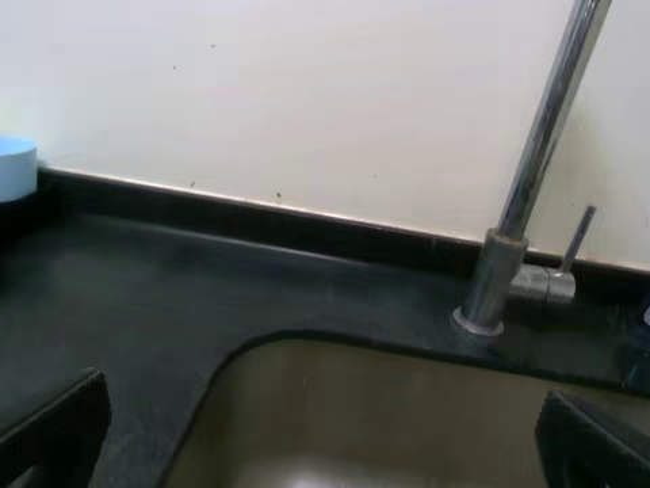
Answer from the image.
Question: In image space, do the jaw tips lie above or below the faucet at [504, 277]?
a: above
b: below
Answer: b

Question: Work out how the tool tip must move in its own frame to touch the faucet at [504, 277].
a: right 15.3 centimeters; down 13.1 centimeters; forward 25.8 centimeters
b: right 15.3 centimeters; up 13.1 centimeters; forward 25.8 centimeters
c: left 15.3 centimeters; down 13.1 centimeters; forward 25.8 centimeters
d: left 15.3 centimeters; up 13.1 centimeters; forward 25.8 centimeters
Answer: a

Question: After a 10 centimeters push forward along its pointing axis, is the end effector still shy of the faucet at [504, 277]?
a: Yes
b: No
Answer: a

